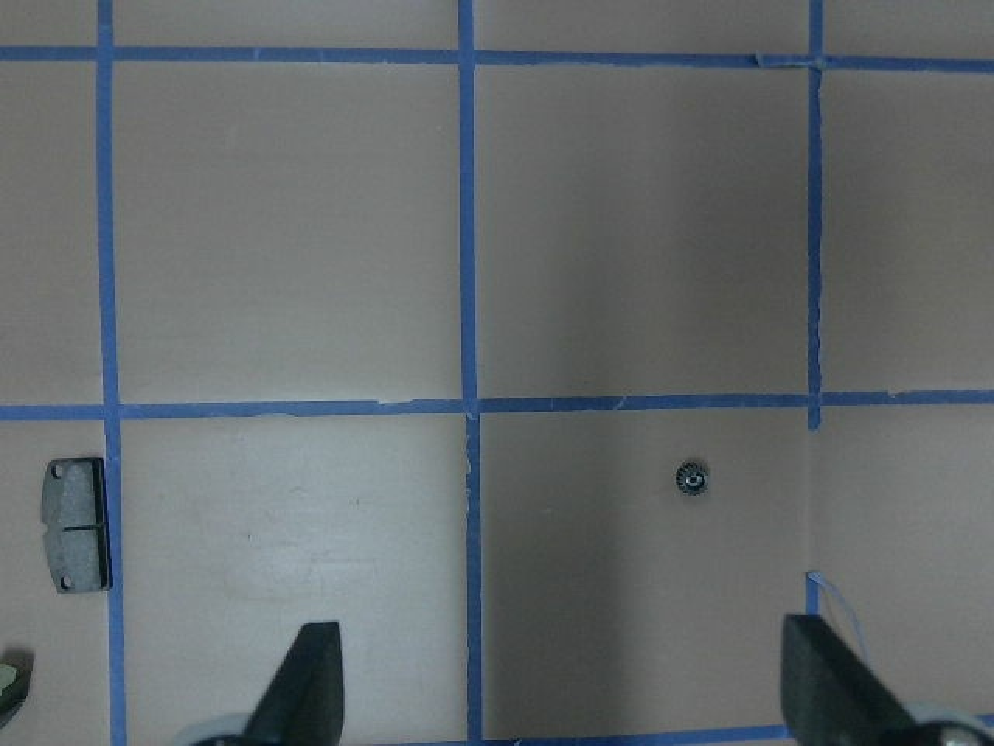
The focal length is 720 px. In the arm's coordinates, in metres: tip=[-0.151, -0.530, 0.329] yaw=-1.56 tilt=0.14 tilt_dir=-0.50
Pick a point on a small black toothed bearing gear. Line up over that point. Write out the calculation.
Small black toothed bearing gear: pixel (691, 474)
Spot straight below the gripper: (491, 464)
Error right in the image ≈ 0.139 m
Error up in the image ≈ -0.012 m
Image right, in the arm's axes = (cos(yaw), sin(yaw)) = (cos(-1.56), sin(-1.56)) = (0.011, -1.000)
Image up, in the arm's axes = (-sin(yaw), cos(yaw)) = (1.000, 0.011)
Move = error right × image right + error up × image up = 0.139 × (0.011, -1.000) + (-0.012) × (1.000, 0.011) = (-0.010, -0.139) m
New position = tip + move = (-0.151, -0.530) + (-0.010, -0.139) = (-0.161, -0.669) m
Length of the move = √((-0.010)² + (-0.139)²) = 0.139 m
Lined up already (within 0.02 m)? 0.139 ≥ 0.02, so no
